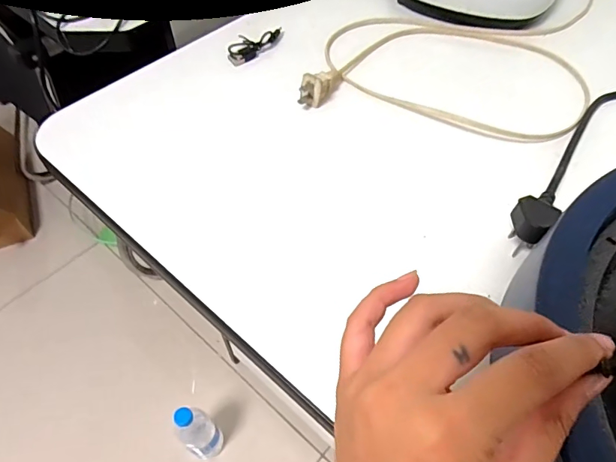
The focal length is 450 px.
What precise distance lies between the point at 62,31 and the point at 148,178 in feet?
0.828

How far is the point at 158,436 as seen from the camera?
1.032 meters

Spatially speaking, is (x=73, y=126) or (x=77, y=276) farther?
(x=77, y=276)

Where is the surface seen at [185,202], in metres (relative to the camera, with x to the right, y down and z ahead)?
(-0.094, -0.022, 0.348)

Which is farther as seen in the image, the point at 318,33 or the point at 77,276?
the point at 77,276

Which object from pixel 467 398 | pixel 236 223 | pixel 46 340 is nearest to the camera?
pixel 467 398

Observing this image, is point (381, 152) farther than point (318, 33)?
No

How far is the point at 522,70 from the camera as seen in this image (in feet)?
1.477

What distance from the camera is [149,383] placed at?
43.75 inches

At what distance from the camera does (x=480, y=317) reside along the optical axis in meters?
0.158

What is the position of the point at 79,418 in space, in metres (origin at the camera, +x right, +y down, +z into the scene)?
(-0.503, 0.414, 1.009)

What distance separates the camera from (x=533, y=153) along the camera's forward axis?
36.2 cm

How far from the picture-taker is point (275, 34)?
46.6cm

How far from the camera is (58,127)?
1.258 feet

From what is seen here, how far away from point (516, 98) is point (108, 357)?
1.063 meters

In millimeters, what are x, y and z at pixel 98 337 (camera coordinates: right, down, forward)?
(-515, 264, 1124)

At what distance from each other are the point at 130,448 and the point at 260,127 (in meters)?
0.893

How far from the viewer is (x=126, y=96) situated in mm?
405

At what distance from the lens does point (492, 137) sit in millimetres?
376

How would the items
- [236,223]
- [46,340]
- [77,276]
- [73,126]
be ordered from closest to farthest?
[236,223], [73,126], [46,340], [77,276]

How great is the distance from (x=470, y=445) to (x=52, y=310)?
1180 millimetres

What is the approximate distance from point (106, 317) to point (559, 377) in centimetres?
118.1

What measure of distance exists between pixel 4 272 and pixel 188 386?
2.324ft
